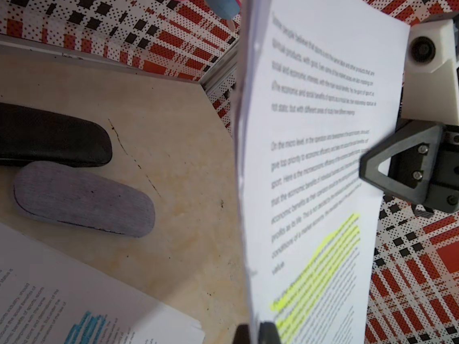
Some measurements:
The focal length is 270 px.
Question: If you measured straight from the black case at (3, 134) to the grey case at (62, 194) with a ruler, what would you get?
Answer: approx 3 inches

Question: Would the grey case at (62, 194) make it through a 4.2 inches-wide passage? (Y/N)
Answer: Y.

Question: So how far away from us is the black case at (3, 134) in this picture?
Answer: Roughly 11 inches from the viewpoint.

